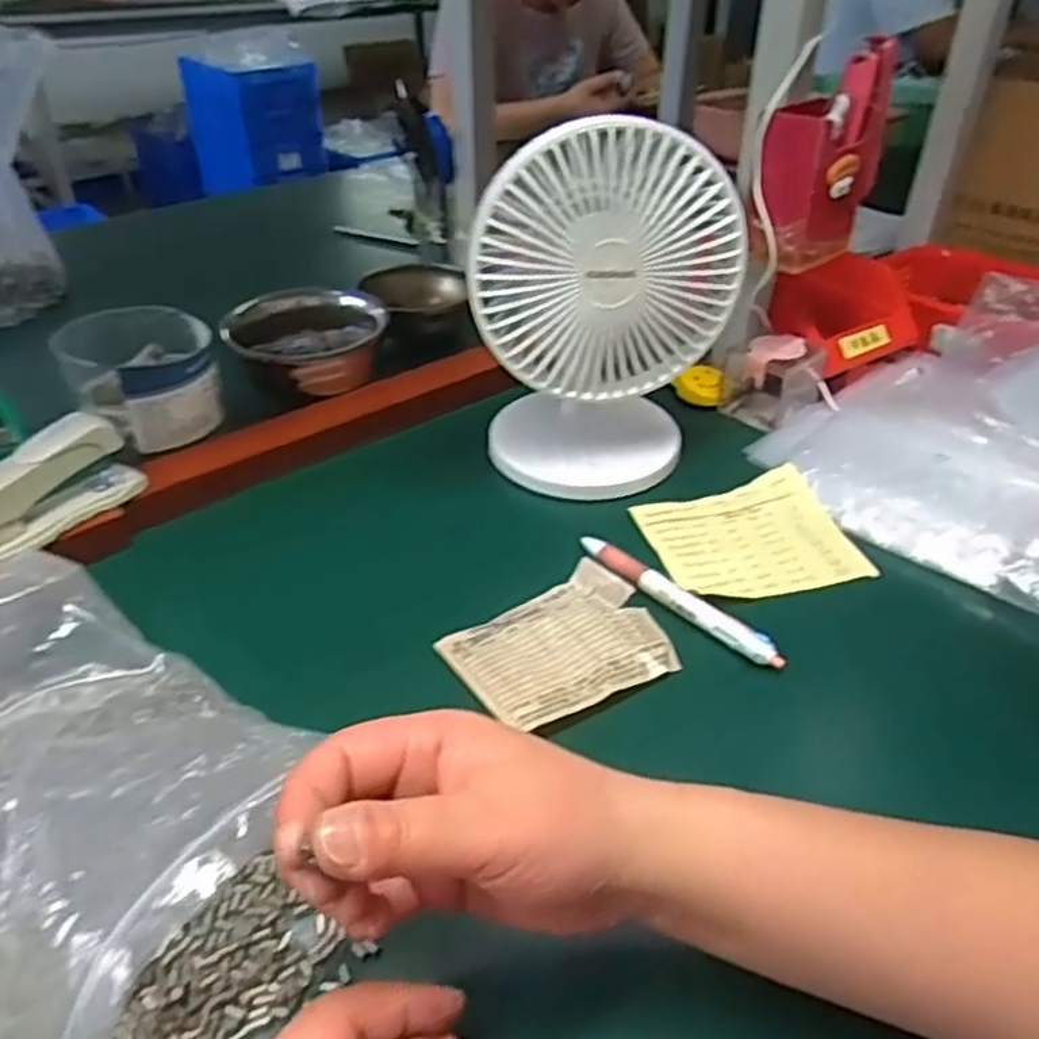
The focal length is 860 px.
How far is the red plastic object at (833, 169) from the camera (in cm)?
58.9
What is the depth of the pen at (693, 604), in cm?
49.2
